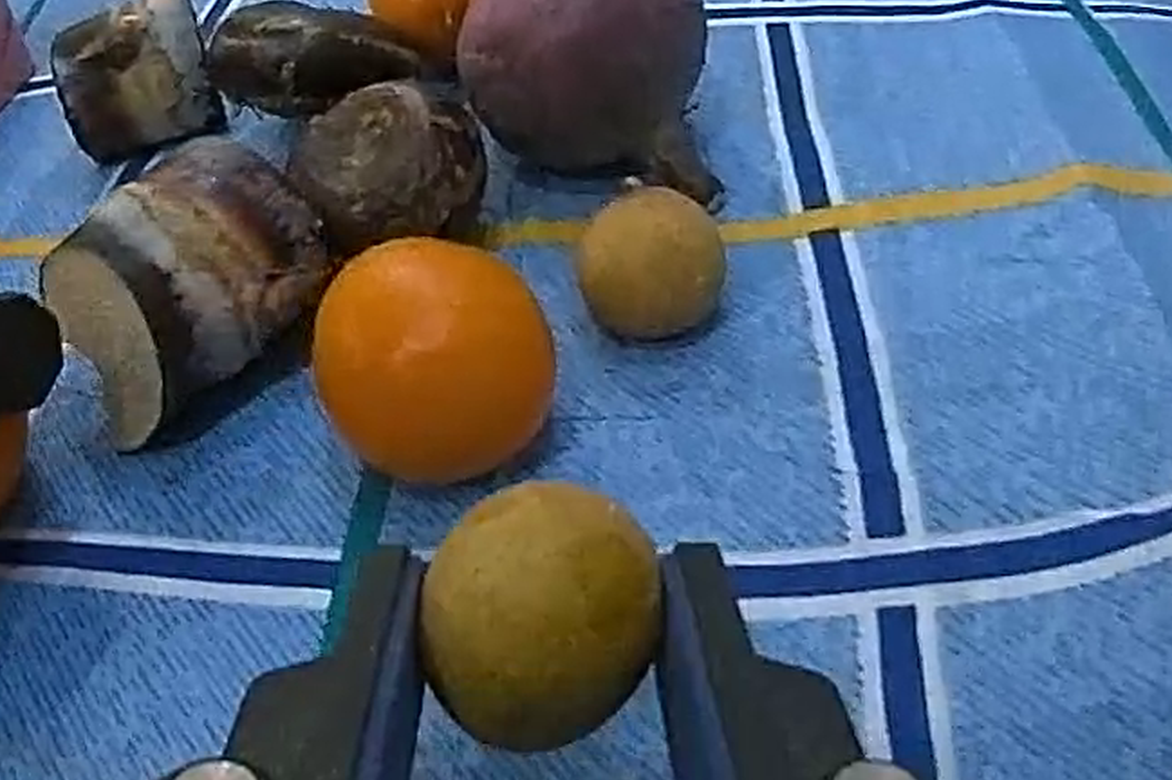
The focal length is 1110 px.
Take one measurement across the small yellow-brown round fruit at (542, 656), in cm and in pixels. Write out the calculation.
Actual size ≈ 2.9 cm
Endpoints: (542, 481), (542, 752)
Apparent size = 752 - 481 = 271 px
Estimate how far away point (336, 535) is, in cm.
16.7
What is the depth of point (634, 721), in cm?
13.6
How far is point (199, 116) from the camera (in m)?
0.252
